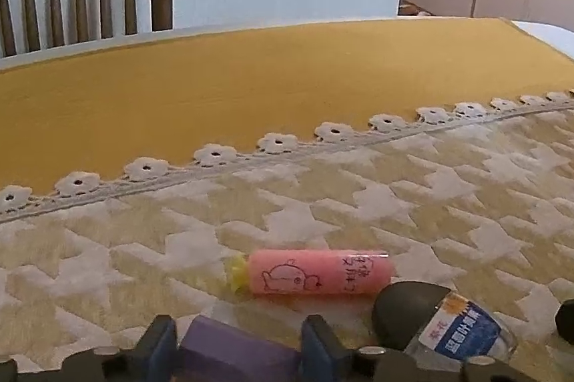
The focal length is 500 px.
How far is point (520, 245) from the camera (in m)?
0.21
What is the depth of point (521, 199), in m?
0.23
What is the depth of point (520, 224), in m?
0.22
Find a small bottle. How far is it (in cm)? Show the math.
Position in the image: (294, 271)
Edges: (229, 272), (392, 272)
Size in pixels = 392 - 229 = 163 px
Actual size ≈ 6.1 cm
Depth = focal length * actual size / size in pixels = 500 * 6.1 / 163 = 18.7 cm
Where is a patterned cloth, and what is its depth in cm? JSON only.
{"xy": [504, 213], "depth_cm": 22.6}
